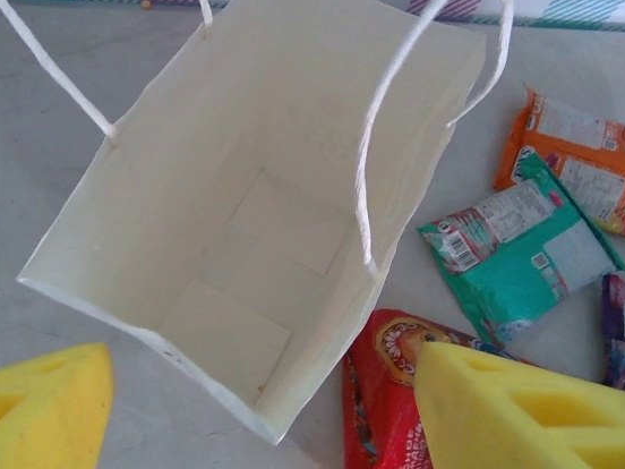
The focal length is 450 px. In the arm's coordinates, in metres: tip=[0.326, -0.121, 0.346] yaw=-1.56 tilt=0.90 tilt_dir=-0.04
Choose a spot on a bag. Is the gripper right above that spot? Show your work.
Bag: pixel (263, 247)
Where the gripper would land: (239, 397)
Offset right in the image ≈ 0.022 m
Offset up in the image ≈ 0.137 m
Image right, in the arm's axes = (cos(yaw), sin(yaw)) = (cos(-1.56), sin(-1.56)) = (0.011, -1.000)
Image up, in the arm's axes = (-sin(yaw), cos(yaw)) = (1.000, 0.011)
Move = offset right × image right + offset up × image up = 0.022 × (0.011, -1.000) + 0.137 × (1.000, 0.011) = (0.137, -0.020) m
Target = tip + move = (0.326, -0.121) + (0.137, -0.020) = (0.463, -0.141) m
Distance to move = √(0.137² + (-0.020)²) = 0.138 m
Lined up (within 0.02 m)? 0.138 ≥ 0.02, so no
